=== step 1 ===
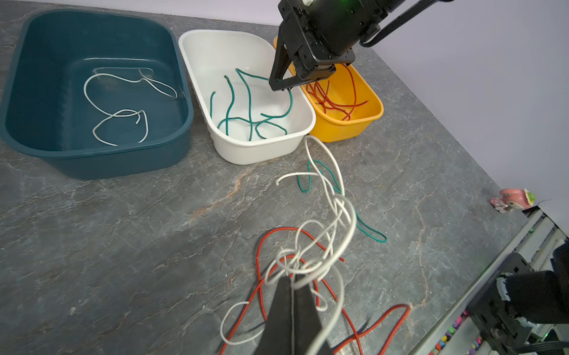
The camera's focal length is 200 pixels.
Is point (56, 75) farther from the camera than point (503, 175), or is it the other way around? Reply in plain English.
Point (503, 175).

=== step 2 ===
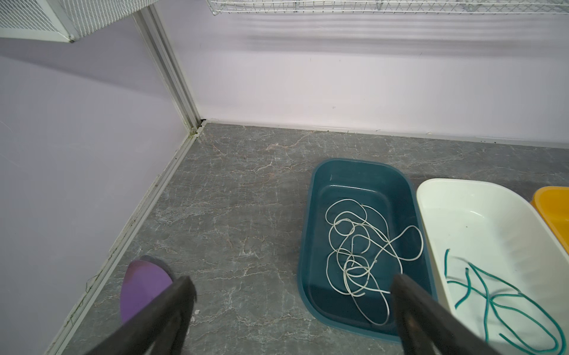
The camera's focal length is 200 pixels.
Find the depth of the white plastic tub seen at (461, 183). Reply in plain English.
330mm from the camera.

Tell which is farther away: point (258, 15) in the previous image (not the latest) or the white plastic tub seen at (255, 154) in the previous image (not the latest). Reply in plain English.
It would be point (258, 15) in the previous image (not the latest).

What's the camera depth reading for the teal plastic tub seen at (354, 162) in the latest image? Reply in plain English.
Approximately 363mm.

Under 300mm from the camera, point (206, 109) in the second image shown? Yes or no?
No.

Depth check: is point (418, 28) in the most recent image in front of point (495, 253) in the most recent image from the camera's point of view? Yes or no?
No.

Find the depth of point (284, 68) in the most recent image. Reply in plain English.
463mm, roughly.

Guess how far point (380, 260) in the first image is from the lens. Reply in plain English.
It's about 294mm away.

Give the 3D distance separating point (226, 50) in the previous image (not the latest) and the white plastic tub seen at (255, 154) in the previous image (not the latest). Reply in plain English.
232mm or so.

